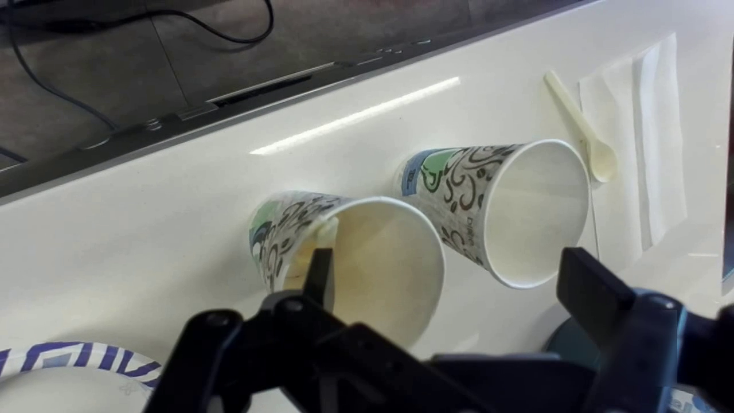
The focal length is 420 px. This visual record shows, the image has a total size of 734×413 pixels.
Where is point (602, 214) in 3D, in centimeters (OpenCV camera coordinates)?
(25.2, 0.5, 45.7)

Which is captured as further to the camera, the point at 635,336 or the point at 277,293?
the point at 277,293

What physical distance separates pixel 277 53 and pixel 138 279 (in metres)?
0.921

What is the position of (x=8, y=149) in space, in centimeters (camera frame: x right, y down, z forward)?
(-72.6, -12.0, 84.6)

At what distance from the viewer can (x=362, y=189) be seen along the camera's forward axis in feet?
1.013

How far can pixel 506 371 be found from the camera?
92 mm

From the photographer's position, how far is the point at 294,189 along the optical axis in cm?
28.5

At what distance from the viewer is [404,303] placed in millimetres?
228

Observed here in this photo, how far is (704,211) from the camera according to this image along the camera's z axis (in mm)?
568

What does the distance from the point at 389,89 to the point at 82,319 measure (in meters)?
0.240

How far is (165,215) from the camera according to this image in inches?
9.79

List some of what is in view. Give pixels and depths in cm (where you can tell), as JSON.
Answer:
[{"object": "pale utensil", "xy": [328, 229]}, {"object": "folded napkin", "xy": [659, 148], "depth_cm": 48.3}, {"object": "pale spoon", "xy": [573, 112], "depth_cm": 39.2}]

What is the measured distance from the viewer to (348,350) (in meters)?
0.089

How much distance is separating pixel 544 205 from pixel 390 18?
1.059 m

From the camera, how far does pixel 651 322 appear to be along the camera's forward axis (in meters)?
0.102

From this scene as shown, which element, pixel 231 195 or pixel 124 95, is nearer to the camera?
pixel 231 195

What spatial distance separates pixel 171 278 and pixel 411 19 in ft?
3.810

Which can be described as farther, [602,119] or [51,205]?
[602,119]
